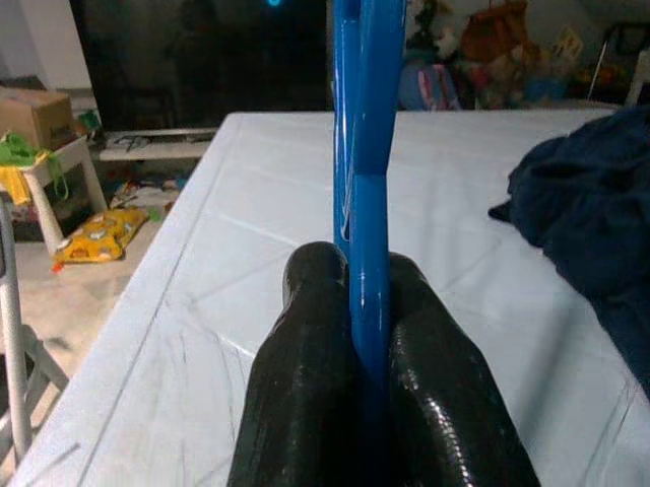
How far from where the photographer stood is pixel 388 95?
6.8 centimetres

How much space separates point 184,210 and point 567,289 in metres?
0.33

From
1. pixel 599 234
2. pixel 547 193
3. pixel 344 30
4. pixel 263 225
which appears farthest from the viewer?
pixel 263 225

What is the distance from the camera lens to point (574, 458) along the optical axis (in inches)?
6.86

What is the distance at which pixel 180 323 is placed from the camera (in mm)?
257

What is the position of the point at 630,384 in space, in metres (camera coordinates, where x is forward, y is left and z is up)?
(0.207, -0.151, -0.070)

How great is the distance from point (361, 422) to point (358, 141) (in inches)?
1.79

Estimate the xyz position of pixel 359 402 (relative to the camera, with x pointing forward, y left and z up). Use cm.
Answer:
(6.2, -0.4, -2.4)

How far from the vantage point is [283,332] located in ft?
0.21

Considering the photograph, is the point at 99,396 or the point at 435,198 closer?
the point at 99,396

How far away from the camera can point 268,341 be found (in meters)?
0.07

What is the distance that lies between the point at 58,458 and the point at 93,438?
14 mm

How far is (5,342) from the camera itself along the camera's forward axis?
0.58 metres

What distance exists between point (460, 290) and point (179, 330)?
0.601 feet

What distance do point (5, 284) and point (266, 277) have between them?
51.5 cm

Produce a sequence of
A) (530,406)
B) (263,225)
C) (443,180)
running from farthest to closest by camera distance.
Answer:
(443,180), (263,225), (530,406)

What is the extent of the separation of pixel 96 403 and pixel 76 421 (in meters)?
0.01

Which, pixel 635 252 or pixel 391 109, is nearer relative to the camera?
pixel 391 109

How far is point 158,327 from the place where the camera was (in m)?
0.25

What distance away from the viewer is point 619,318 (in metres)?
0.23

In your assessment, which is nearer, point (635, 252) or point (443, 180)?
point (635, 252)

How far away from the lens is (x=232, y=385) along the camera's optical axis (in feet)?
0.70

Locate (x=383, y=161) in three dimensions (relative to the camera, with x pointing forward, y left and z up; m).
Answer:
(0.072, -0.009, 0.014)
